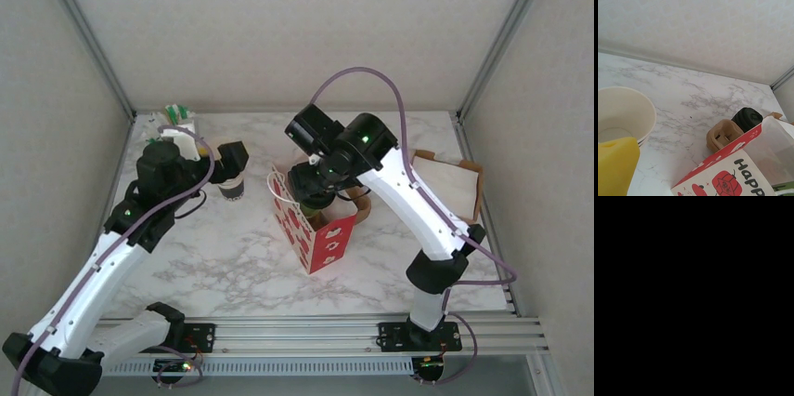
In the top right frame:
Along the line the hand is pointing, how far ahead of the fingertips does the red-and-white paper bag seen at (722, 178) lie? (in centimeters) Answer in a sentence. The approach-axis offset between the TCP and the red-and-white paper bag seen at (722, 178) is 7.9 cm.
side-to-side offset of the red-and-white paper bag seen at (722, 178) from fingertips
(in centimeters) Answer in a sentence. The horizontal offset in the image from the tool tip to the red-and-white paper bag seen at (722, 178) is 0.5 cm to the right.
